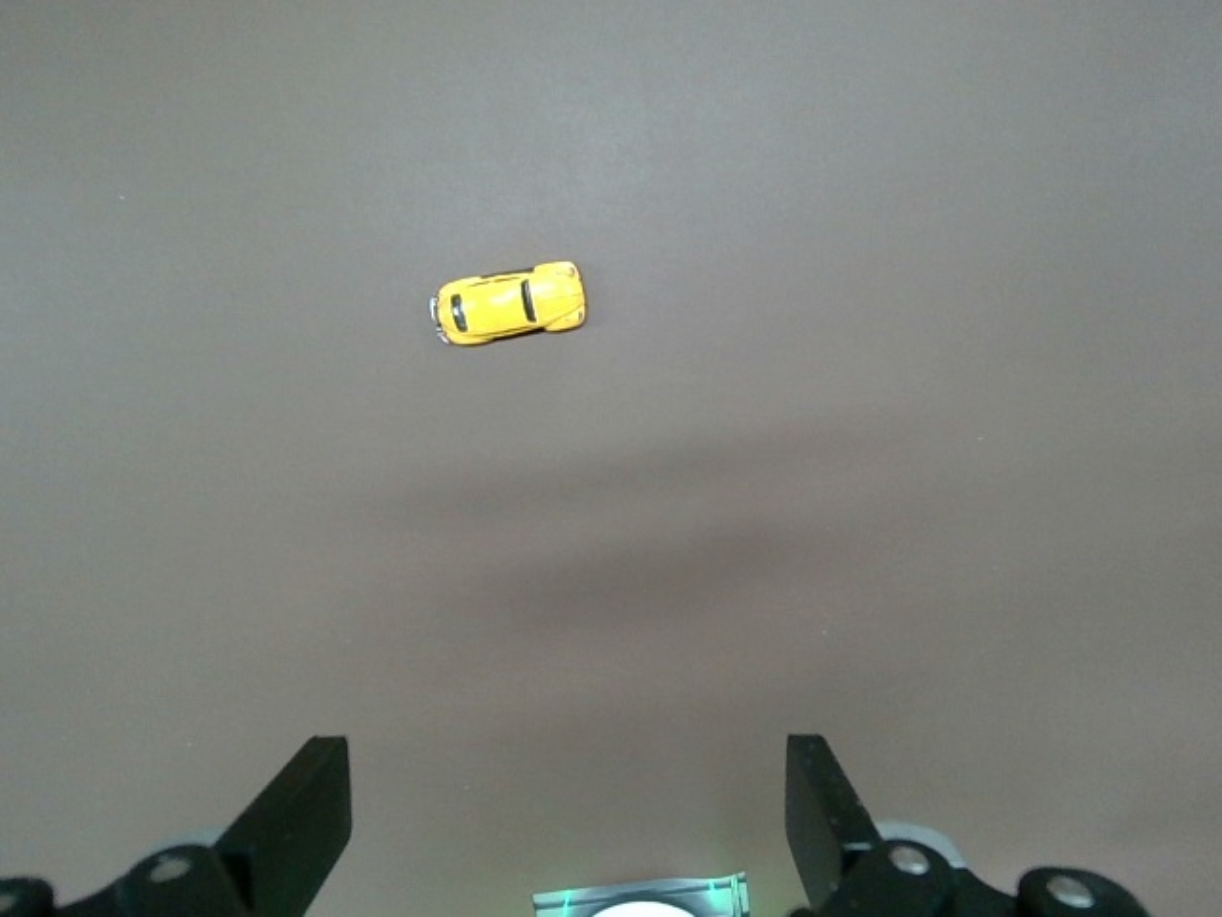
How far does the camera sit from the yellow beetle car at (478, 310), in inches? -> 20.2 inches
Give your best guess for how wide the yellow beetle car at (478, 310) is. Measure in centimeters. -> 4.3 centimeters
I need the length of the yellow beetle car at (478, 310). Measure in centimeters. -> 11.1 centimeters
